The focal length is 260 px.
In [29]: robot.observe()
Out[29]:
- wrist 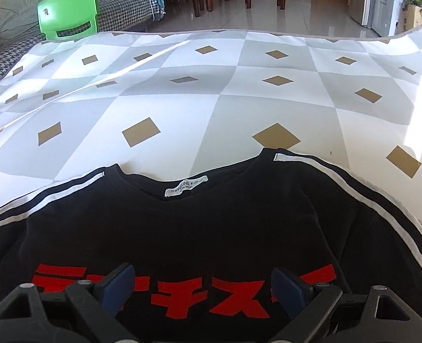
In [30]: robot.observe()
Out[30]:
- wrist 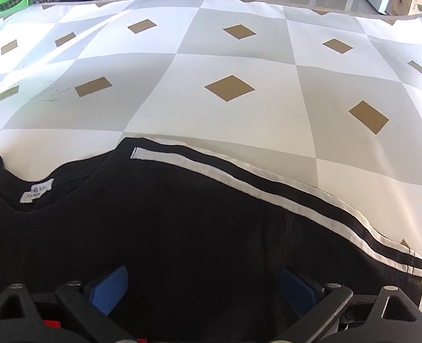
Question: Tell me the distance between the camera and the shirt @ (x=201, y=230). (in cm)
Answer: 16.7cm.

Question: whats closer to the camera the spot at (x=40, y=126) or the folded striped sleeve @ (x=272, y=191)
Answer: The folded striped sleeve @ (x=272, y=191).

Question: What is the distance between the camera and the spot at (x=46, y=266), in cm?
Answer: 14.9cm.

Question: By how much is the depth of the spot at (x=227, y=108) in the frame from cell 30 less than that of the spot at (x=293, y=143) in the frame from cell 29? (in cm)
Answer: 3.8cm.

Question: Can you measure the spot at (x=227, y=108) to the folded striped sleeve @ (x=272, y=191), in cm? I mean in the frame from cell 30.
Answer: 10.7cm.

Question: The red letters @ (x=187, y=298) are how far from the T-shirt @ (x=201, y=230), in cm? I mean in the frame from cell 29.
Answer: 5.7cm.

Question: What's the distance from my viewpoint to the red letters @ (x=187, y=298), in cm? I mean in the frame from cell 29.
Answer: 15.7cm.

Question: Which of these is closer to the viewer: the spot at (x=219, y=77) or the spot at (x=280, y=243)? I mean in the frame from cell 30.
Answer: The spot at (x=280, y=243).

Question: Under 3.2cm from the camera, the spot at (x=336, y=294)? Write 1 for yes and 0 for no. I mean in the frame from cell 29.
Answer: 0

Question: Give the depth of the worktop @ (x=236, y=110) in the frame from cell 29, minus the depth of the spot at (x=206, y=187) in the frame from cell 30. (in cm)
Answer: 16.5cm.

